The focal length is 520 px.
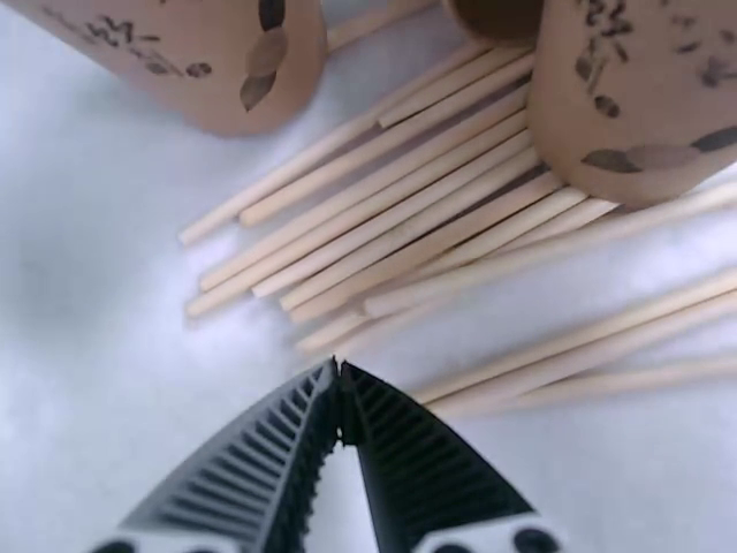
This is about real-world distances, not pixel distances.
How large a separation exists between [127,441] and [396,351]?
79 mm

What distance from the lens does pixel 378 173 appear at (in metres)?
0.145

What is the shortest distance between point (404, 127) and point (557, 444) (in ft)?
0.308

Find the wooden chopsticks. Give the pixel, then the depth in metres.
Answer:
(437, 219), 0.141 metres

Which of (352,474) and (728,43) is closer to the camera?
(728,43)

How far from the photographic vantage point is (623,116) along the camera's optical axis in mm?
99

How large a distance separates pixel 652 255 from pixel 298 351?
0.320 ft

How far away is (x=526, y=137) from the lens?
142 millimetres

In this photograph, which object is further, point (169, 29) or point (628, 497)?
point (628, 497)

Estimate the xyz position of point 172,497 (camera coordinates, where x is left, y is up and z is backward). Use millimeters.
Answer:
(32, -35, -84)

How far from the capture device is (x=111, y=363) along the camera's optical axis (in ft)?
0.489

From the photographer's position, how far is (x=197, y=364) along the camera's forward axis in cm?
14.6

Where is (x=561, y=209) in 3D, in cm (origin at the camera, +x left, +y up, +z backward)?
(-5.1, 1.8, -13.8)

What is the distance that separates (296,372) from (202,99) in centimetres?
7.4

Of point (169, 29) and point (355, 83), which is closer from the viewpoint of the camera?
point (169, 29)

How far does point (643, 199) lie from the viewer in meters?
0.133

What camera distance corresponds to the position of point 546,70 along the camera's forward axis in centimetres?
11.1

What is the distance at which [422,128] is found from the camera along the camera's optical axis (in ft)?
0.479
